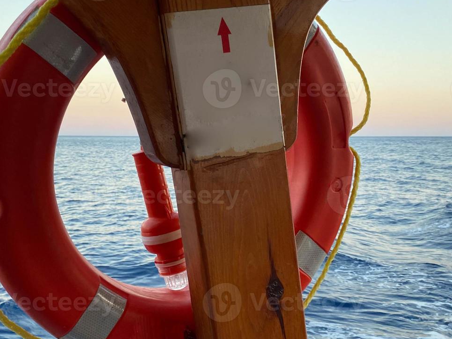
<question>Check which of the white sign plate and the white reflective strip on lifebuoy @ (61,48) is farther from the camera.</question>
<answer>white reflective strip on lifebuoy</answer>
<question>Could you work out the distance between the white sign plate @ (226,81) and point (93,281) in metres? Number only.</question>
<answer>0.55</answer>
<question>Check which of point (344,158) and the orange lifebuoy @ (40,223) is farther from the camera.</question>
<answer>point (344,158)</answer>
<question>Estimate the distance from the camera to point (293,317). Measure in metres. Number only.</question>
<answer>1.21</answer>
